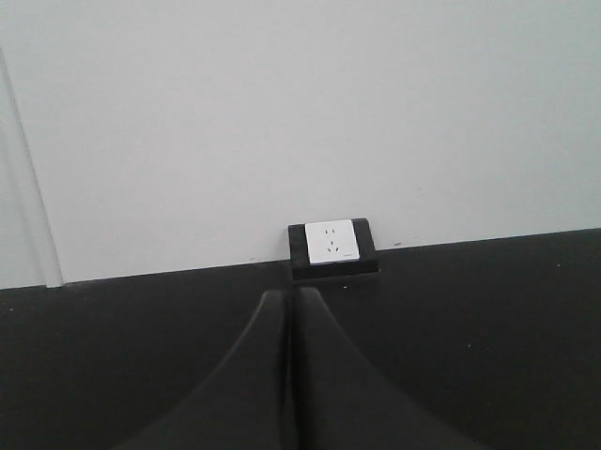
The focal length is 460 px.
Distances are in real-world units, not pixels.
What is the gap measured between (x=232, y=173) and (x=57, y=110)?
0.301m

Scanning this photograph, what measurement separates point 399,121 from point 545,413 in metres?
0.489

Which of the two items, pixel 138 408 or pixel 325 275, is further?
pixel 325 275

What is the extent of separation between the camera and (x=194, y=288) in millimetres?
780

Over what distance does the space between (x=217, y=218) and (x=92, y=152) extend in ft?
0.782

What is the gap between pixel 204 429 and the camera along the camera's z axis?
2.36 inches

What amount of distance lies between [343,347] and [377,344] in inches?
21.04

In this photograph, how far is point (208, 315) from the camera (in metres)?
0.696

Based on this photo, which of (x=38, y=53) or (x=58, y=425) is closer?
(x=58, y=425)

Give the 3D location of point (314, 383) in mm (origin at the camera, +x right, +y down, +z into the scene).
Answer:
(4, 29, 74)

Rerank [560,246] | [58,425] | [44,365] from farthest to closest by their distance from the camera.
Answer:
[560,246]
[44,365]
[58,425]

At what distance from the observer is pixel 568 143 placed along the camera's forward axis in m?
0.818

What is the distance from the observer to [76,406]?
0.529 m

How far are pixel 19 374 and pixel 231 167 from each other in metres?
0.431

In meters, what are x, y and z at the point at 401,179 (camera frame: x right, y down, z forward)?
(0.203, -0.046, 0.825)

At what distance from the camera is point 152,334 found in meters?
0.660

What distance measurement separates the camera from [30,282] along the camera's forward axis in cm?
84.8

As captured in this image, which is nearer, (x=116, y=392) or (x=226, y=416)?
(x=226, y=416)

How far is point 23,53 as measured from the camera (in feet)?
2.389

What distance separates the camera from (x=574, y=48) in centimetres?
76.4

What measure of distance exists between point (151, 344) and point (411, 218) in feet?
1.626

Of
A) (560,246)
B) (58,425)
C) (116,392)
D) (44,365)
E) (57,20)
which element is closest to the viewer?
(58,425)

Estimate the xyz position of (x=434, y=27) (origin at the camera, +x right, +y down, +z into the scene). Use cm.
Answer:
(23.5, -28.6, 74.4)
